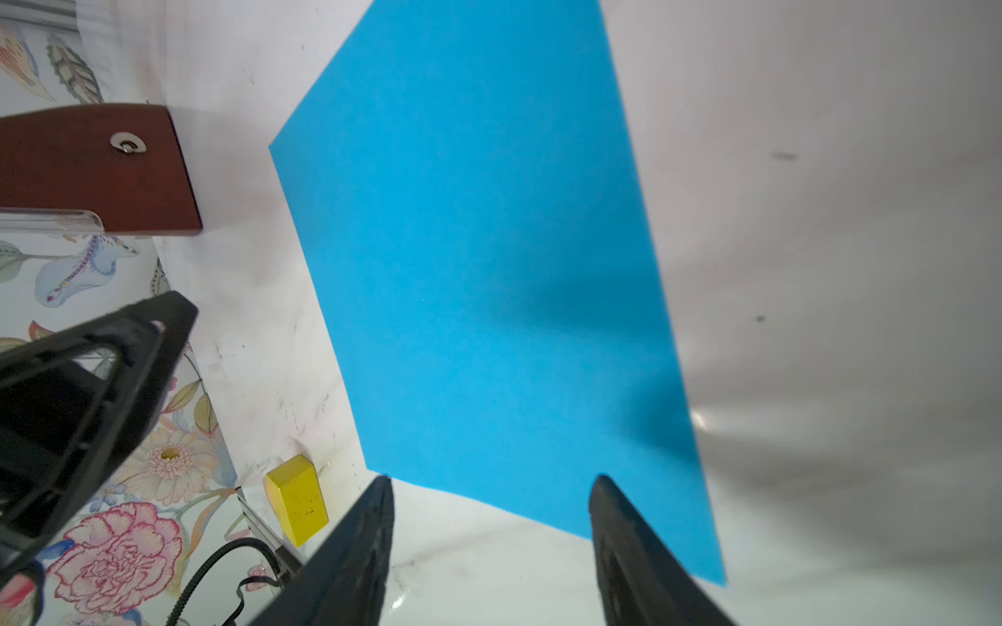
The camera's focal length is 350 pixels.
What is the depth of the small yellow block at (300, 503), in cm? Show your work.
Actual size ≈ 6.5 cm
Edges: (282, 463), (314, 534)
Size in the image = sqrt((314 - 282)^2 + (534 - 463)^2) = 78 px
Distance from the camera = focal length * actual size / size in the image = 350 * 6.5 / 78 = 29.2 cm
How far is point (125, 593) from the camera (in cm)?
53.4
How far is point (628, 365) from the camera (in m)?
0.101
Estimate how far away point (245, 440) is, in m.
0.466
